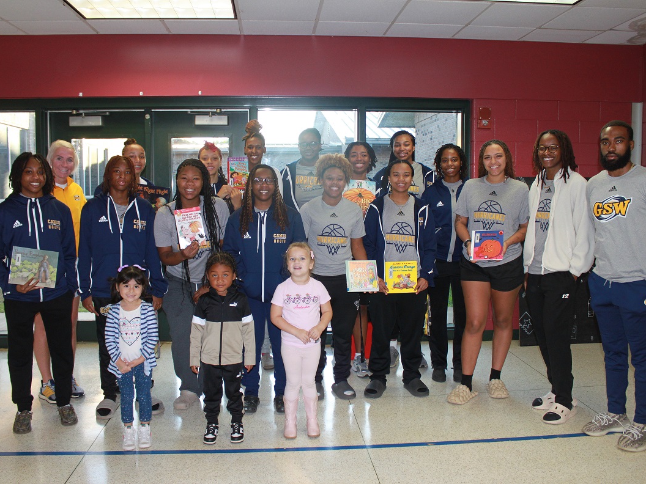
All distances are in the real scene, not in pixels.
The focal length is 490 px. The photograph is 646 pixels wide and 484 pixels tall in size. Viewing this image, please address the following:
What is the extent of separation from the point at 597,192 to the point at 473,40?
2.71 metres

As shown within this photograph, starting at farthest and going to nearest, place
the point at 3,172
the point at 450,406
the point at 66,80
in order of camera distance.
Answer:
the point at 3,172
the point at 66,80
the point at 450,406

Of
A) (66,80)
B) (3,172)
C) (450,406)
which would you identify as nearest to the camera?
(450,406)

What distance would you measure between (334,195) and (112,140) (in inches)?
114

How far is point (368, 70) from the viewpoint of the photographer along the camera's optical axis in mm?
4948

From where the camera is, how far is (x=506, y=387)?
3851mm

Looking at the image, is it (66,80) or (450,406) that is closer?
(450,406)

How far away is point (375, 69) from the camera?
4956 mm

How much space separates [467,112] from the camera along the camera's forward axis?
513 cm

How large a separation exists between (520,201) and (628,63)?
9.99 ft

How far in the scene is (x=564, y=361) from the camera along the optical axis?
3223mm

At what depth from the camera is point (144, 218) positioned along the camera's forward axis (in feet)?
10.7

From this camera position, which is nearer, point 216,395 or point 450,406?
point 216,395

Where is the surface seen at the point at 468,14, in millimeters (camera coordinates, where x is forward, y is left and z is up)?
(4353, -1291, 2017)

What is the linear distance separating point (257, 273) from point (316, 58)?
272cm

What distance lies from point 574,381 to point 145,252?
3.48 m

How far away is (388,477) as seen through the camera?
8.36 ft

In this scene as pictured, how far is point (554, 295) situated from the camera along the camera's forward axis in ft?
10.3

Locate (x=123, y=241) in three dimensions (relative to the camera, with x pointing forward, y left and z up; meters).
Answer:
(3.15, 1.29, 0.00)

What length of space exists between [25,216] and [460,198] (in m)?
2.87

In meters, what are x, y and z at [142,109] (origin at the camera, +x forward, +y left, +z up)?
(4.96, 1.83, 1.35)

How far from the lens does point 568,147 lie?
318 centimetres

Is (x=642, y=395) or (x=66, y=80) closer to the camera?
(x=642, y=395)
